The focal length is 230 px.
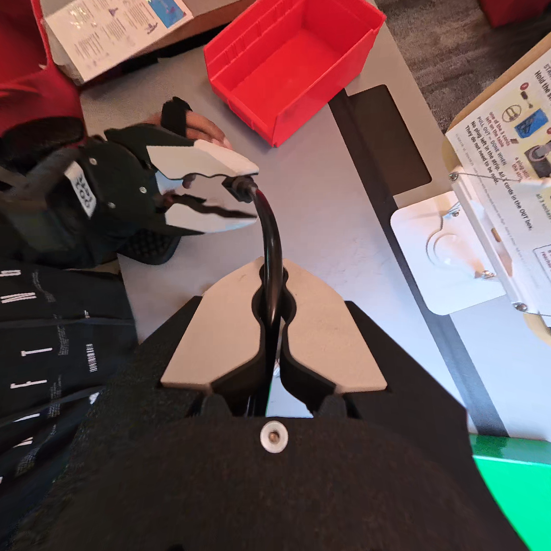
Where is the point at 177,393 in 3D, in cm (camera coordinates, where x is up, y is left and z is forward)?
(-3.2, 2.6, 6.2)

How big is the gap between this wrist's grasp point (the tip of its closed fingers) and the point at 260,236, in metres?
0.36

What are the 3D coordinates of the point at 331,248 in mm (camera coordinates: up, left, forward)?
(55, -116, 481)

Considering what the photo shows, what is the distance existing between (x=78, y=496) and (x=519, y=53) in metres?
2.28

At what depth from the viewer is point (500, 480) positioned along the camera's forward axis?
400mm

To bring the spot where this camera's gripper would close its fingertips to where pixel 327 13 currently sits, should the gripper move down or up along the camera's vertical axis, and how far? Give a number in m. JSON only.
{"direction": "up", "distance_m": 0.552}

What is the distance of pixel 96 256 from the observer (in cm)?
44.8

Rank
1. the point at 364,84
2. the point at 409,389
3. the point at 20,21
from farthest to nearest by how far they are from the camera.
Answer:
1. the point at 20,21
2. the point at 364,84
3. the point at 409,389

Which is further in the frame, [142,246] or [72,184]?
[142,246]

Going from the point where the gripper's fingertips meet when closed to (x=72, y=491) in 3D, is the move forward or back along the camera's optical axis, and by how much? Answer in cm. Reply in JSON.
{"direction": "back", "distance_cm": 9.9}

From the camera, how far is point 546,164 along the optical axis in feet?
0.83

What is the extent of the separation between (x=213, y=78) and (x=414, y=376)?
2.115ft

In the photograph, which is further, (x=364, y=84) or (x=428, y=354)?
(x=364, y=84)

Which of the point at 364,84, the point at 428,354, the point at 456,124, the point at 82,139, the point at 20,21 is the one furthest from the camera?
the point at 20,21

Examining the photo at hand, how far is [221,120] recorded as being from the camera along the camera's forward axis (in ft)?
1.77

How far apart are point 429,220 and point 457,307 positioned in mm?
179

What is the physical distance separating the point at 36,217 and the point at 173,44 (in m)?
0.70

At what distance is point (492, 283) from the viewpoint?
0.45 metres

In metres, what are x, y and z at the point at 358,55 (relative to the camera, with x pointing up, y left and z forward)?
(0.436, -0.165, 0.459)

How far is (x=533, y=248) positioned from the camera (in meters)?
0.28

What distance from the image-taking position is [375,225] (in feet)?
1.58

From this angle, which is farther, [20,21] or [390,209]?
[20,21]

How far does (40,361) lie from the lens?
327 millimetres

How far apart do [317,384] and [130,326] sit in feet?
1.70

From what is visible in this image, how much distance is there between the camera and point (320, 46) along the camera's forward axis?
1.791 ft

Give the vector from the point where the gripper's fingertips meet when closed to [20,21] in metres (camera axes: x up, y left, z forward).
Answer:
(0.775, 0.786, 0.568)
